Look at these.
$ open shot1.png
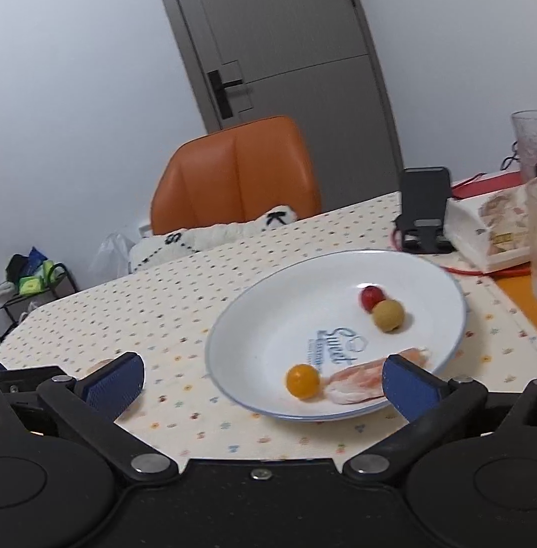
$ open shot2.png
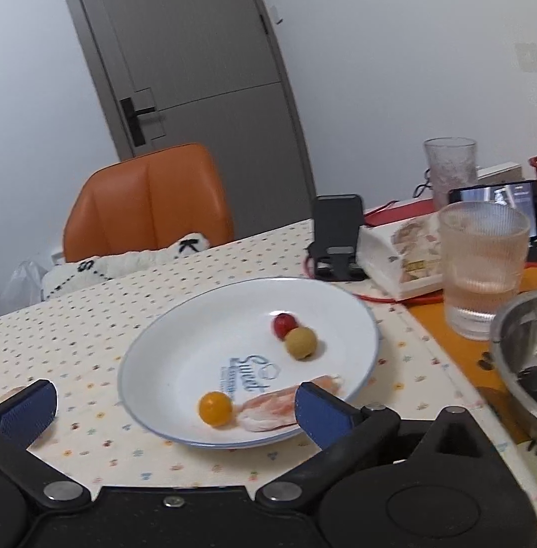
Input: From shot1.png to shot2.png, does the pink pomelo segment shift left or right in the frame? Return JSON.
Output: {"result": "left"}
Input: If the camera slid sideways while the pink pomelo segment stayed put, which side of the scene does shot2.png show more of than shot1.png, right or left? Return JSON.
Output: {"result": "right"}
